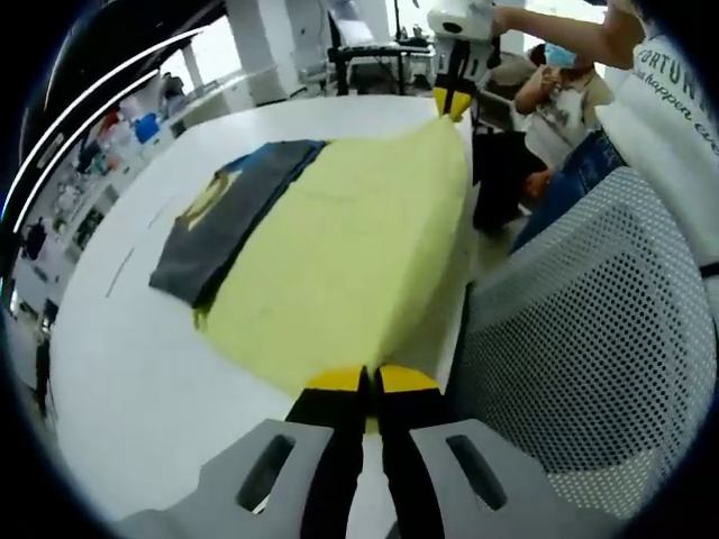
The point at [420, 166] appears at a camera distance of 22.6 cm.
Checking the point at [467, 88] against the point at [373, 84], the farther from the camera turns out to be the point at [373, 84].
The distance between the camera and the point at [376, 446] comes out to 13.6 cm.
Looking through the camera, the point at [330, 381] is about 9.0 cm away.
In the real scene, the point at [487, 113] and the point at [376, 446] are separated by 170.8 cm, point to point.
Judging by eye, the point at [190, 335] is 19.5 cm from the camera.
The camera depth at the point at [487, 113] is 118.5 cm.
